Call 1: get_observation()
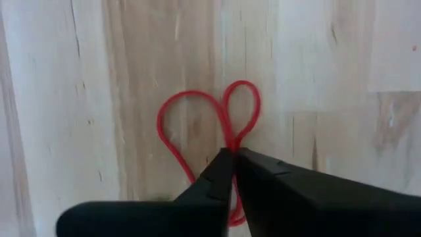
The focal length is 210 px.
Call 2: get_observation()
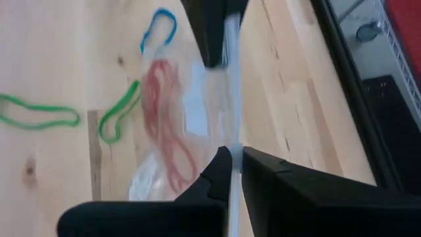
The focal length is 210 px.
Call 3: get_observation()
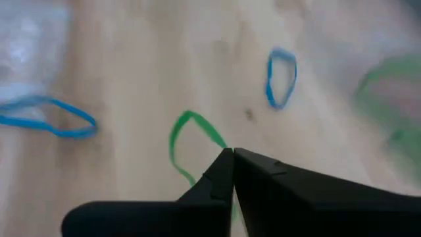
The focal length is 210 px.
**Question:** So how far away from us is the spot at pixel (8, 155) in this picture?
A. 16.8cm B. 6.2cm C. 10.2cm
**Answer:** A.

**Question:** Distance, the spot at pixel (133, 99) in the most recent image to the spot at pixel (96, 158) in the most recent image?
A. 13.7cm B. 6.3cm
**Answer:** B.

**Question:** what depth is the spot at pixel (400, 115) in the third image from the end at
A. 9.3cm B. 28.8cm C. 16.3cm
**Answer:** A.

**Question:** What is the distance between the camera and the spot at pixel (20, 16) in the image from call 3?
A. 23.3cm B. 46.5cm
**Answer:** A.

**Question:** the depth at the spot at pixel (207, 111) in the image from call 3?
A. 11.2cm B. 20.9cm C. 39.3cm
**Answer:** B.

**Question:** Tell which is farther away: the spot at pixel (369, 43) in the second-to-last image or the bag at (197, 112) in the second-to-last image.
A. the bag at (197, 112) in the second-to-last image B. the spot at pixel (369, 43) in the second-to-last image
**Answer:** B.

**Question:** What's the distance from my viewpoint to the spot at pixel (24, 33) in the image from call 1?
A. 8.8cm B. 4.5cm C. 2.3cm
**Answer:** A.

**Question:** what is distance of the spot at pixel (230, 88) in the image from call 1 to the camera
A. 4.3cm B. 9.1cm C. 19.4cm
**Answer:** B.

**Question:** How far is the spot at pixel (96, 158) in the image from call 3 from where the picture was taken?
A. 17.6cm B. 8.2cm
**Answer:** A.

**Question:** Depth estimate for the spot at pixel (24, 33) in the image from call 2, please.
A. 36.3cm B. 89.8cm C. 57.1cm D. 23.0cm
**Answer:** D.

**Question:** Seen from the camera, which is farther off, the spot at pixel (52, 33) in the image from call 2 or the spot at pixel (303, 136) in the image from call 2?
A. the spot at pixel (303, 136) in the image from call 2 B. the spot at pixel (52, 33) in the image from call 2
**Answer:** A.

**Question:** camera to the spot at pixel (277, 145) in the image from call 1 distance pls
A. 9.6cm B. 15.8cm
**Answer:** A.

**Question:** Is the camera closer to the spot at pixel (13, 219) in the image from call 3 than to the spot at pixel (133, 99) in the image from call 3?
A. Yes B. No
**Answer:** A.

